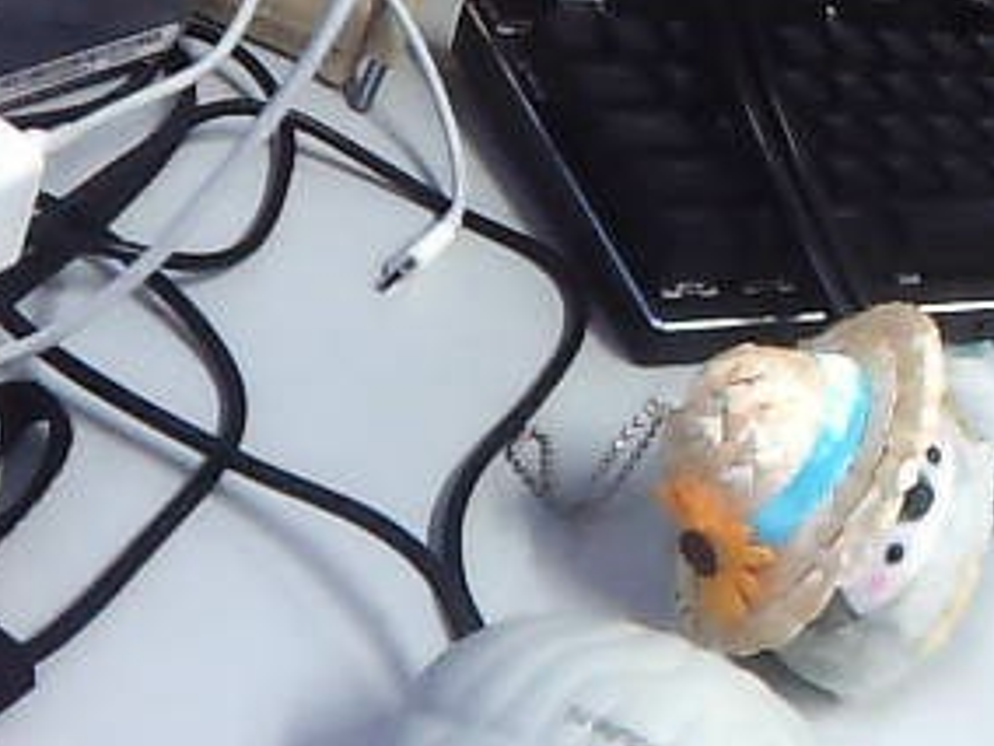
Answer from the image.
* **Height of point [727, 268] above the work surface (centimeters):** 2.5
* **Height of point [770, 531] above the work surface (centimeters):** 3.9
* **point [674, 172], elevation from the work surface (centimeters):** 3.2
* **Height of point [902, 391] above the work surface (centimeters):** 6.4
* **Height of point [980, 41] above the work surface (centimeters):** 4.2
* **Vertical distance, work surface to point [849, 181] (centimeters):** 3.4
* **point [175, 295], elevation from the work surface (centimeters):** 0.0
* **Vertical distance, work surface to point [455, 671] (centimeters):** 3.9
